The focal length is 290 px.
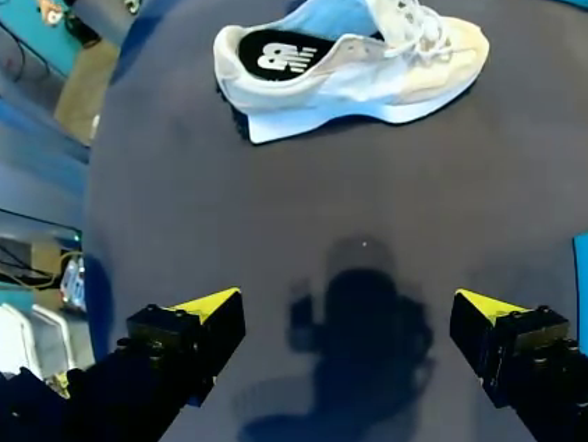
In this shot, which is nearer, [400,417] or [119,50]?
[400,417]

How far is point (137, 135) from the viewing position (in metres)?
0.36

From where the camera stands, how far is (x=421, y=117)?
0.28 metres

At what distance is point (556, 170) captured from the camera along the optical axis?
231 mm

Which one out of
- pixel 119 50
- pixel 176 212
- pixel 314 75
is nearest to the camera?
pixel 314 75

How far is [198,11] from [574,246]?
24.84 inches

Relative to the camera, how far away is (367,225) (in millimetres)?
276

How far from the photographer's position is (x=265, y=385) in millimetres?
277

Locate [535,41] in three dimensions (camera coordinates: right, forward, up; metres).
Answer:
(0.334, 0.249, 0.252)

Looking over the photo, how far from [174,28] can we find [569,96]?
1.999ft

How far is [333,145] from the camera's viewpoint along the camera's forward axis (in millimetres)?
294

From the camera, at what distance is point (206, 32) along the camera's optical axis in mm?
362

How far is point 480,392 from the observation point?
0.23m

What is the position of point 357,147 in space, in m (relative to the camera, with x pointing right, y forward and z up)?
(0.064, 0.288, 0.075)

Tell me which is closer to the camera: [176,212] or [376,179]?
[376,179]

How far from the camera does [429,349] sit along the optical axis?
24.6 cm

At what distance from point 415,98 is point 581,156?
0.24 metres

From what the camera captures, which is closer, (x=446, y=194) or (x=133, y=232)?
(x=446, y=194)

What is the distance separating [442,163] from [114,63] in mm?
552

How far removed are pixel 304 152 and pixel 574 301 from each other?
356 millimetres

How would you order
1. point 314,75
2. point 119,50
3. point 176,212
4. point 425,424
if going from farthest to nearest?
point 119,50 > point 176,212 > point 425,424 > point 314,75

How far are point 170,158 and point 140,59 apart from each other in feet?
0.72

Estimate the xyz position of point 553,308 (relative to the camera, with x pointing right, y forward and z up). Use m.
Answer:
(0.272, 0.215, -0.109)
